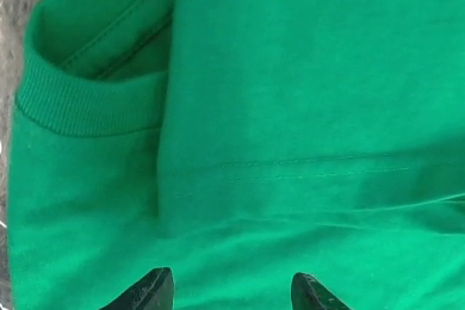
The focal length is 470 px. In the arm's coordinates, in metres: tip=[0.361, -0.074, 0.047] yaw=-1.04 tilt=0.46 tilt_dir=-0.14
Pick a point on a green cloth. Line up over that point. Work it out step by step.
Green cloth: pixel (377, 115)
Going straight down, the gripper lands at: (209, 236)
Offset right in the image ~ 0.060 m
Offset up in the image ~ 0.045 m
Image right, in the arm's axes = (cos(yaw), sin(yaw)) = (cos(-1.04), sin(-1.04)) = (0.506, -0.862)
Image up, in the arm's axes = (-sin(yaw), cos(yaw)) = (0.862, 0.506)
Move = offset right * image right + offset up * image up = 0.060 * (0.506, -0.862) + 0.045 * (0.862, 0.506) = (0.069, -0.029) m
Target = tip + move = (0.361, -0.074) + (0.069, -0.029) = (0.430, -0.103) m
Length of the move = sqrt(0.069**2 + (-0.029)**2) = 0.075 m
Lined up to begin with (within 0.02 m)? 0.075 >= 0.02, so no
